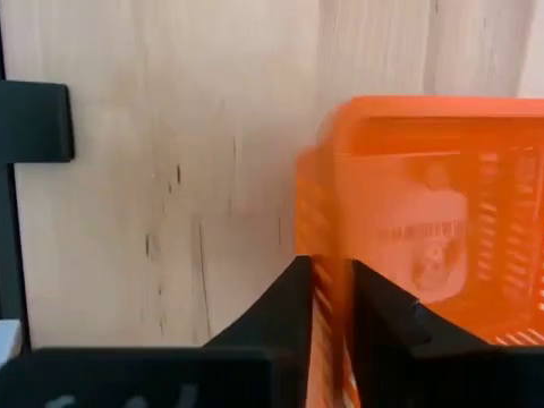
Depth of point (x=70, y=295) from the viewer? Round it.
The camera is 13 cm from point (x=70, y=295).
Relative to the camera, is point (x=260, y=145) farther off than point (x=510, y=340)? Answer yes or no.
no
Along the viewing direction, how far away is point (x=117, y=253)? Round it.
Roughly 13 cm.
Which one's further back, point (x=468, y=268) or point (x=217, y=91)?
It's point (x=468, y=268).
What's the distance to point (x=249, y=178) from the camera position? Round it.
Maybe 14 cm.
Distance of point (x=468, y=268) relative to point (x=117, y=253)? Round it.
Close to 14 cm.
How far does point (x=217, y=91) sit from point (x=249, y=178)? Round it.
About 3 cm, straight-line.
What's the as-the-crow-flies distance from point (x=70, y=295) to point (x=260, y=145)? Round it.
My estimate is 9 cm.
